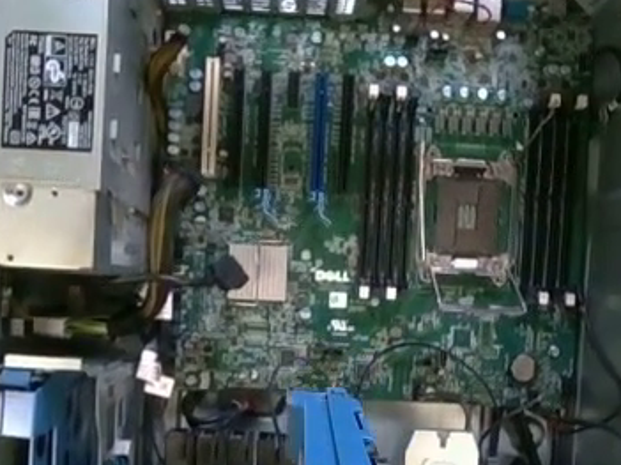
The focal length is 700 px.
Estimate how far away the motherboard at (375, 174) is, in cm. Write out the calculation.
Actual size ≈ 28.8 cm
Edges: (366, 396), (382, 19)
Size in pixels = √((382 − 366)² + (396 − 19)²) = 377 px
Depth = focal length × actual size ÷ size in pixels = 700 × 28.8 ÷ 377 = 53.5 cm
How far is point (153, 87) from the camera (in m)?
0.482
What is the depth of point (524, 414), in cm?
54.6
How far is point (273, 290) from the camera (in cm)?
52.7
